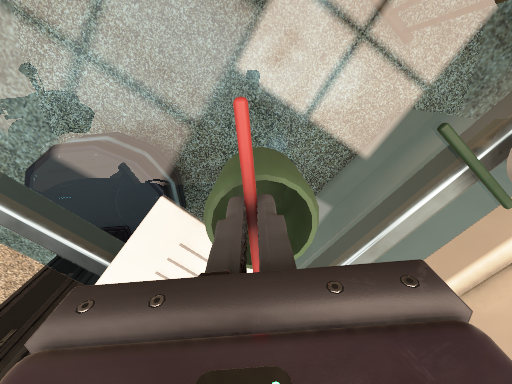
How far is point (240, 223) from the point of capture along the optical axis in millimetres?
128

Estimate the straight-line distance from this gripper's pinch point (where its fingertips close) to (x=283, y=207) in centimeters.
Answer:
10.9

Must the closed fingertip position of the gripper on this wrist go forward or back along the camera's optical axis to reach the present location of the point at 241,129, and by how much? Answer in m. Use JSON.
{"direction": "back", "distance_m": 0.032}

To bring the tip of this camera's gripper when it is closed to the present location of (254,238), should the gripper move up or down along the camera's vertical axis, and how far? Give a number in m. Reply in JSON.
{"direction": "down", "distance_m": 0.020}

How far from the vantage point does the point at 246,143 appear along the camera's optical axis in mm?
135

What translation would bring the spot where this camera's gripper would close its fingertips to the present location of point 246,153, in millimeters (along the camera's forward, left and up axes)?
(-26, 3, 33)

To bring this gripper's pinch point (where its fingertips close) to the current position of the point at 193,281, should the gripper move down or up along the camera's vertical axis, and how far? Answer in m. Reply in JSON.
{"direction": "down", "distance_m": 0.016}

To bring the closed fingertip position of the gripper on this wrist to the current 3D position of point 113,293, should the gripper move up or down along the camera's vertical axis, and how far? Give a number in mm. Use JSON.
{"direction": "down", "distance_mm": 19}

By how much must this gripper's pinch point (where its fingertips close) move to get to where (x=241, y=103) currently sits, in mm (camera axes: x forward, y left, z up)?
(-37, 5, 58)

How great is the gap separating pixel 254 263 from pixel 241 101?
0.11m

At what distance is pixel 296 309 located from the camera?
0.06 m

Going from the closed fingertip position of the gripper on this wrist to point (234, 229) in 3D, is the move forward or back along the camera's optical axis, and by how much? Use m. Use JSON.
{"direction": "back", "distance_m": 0.042}

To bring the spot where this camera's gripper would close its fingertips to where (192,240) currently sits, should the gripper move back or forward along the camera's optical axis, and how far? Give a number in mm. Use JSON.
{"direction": "forward", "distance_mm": 122}

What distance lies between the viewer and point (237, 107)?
0.13 meters

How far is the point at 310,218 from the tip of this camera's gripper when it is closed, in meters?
0.06

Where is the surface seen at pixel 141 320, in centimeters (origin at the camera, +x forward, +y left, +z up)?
(6.3, 3.0, -3.4)

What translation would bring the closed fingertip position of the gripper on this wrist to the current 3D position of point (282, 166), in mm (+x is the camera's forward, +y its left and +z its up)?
(23, -23, 31)

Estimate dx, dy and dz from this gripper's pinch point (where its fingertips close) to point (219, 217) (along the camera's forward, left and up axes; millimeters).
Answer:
(57, 31, -12)
